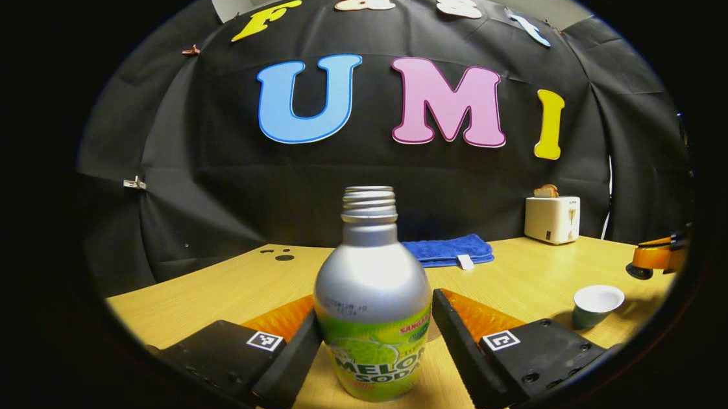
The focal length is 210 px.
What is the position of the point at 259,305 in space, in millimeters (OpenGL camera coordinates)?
(-176, -190, -274)

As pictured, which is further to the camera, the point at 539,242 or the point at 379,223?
the point at 539,242

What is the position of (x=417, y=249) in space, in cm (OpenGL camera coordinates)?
(13.4, -13.2, -50.3)

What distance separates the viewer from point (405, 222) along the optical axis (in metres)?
0.558

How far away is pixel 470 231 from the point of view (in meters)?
0.565

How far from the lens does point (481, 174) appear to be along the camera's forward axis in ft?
1.694

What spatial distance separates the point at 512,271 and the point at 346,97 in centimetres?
60.8

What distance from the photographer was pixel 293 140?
49.9 cm

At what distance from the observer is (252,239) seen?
59.2 centimetres

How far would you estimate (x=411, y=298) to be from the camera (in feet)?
0.295

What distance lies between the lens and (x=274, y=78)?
45.2 cm

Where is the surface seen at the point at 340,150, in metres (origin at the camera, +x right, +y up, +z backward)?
(-0.062, 0.155, -0.510)

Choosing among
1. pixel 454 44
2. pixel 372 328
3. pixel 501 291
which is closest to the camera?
pixel 372 328

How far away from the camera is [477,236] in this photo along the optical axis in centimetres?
54.7

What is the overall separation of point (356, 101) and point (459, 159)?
326 mm

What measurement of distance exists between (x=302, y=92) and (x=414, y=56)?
335 millimetres

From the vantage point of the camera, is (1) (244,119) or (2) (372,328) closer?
(2) (372,328)

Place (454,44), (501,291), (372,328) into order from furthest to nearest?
(454,44) → (501,291) → (372,328)

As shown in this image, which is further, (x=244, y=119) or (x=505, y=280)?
(x=244, y=119)

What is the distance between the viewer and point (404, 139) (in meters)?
0.489

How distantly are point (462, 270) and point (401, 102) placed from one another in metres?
0.482

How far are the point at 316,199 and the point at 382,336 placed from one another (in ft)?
1.630

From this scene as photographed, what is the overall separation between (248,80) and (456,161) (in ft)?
2.238
